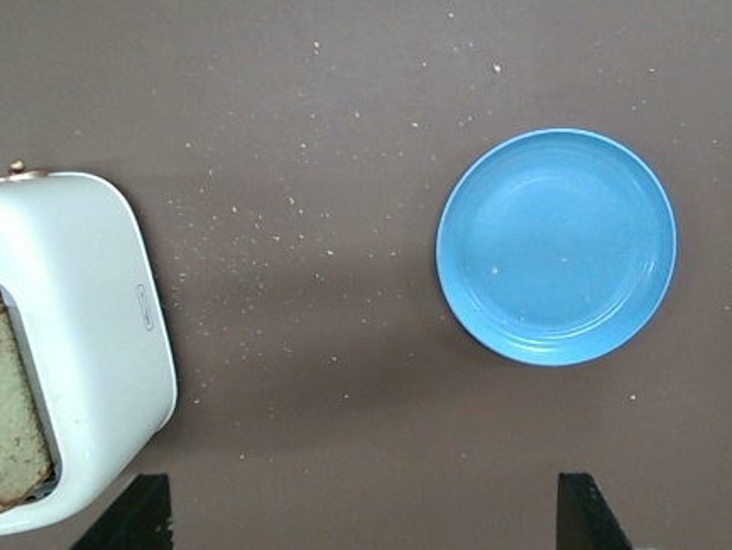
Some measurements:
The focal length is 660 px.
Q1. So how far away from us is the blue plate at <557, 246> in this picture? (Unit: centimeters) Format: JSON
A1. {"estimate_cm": 54.3}

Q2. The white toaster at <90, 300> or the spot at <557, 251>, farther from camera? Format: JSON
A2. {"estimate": "spot at <557, 251>"}

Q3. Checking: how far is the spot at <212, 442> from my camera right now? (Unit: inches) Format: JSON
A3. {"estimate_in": 23.5}

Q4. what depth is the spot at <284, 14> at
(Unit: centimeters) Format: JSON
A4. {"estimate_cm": 51.8}

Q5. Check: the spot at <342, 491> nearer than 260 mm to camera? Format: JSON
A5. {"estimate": false}

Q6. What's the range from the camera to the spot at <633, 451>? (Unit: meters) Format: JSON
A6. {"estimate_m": 0.588}

